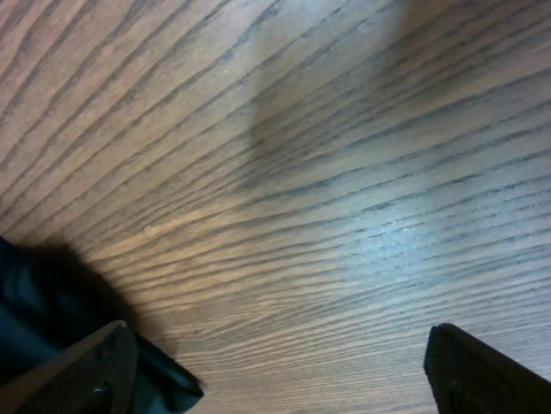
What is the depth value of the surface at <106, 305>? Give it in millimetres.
239 mm.
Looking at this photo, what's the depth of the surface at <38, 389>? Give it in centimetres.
6.0 cm.
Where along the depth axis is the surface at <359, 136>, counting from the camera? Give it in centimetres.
13.3 cm.
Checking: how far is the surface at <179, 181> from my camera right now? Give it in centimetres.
16.6 cm.
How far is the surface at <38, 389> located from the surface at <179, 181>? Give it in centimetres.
11.3 cm.
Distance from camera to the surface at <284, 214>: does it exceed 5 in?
Yes.
